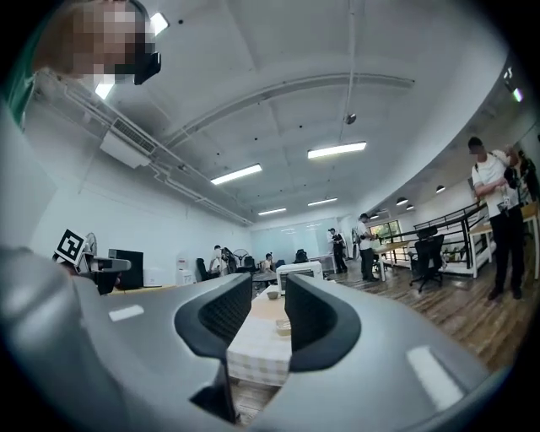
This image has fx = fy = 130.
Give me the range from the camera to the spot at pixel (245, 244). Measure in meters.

6.80 meters

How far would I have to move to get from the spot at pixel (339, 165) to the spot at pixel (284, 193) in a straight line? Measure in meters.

2.86 meters

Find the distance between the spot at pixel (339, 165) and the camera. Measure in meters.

4.47 meters

